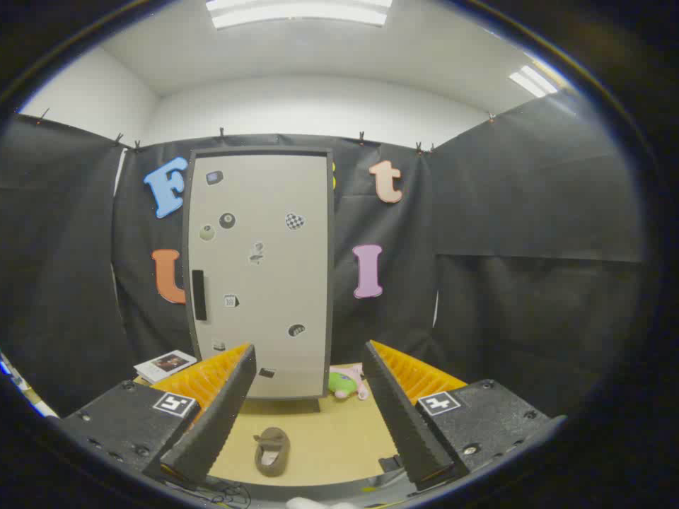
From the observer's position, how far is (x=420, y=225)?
3.992 feet

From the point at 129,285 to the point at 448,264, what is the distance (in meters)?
1.685

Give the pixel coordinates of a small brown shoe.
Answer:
(272, 451)

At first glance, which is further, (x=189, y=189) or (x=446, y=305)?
(x=446, y=305)

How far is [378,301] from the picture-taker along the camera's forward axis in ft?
3.809

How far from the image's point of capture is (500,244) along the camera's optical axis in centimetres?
85.6

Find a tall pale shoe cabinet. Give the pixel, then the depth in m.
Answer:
[261,272], 0.543 m

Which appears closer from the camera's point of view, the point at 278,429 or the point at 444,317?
the point at 278,429

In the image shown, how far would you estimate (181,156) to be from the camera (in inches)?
36.74

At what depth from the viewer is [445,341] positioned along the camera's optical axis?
110.5 cm

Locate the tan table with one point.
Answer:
(339, 438)

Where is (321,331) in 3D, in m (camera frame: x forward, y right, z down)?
(0.583, -0.043, 0.233)

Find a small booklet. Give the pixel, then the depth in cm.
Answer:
[165, 364], 62.8 cm

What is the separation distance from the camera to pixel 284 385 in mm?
567

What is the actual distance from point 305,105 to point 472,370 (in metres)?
1.920

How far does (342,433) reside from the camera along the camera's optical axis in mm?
511

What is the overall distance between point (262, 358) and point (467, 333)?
98.3 centimetres

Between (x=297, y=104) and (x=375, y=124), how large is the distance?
1.636 ft

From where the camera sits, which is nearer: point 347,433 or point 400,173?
point 347,433

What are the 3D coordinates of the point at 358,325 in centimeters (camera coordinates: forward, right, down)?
(114.2, 10.5, 41.6)

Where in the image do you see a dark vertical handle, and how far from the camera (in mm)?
[198, 295], 497 mm

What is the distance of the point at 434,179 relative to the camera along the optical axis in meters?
1.207
